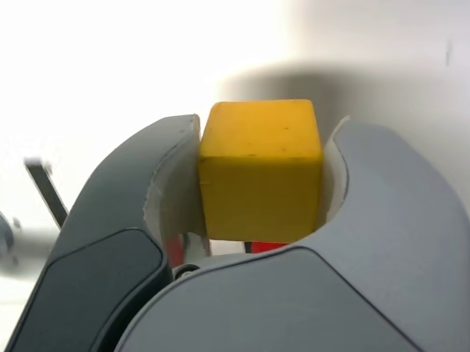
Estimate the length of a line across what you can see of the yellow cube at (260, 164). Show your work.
Physical span ≈ 5.3 cm
Endpoints: (260, 100), (260, 242)
Span in the image = 242 - 100 = 142 px
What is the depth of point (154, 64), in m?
0.239
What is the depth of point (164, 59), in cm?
23.6
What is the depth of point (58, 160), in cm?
30.7
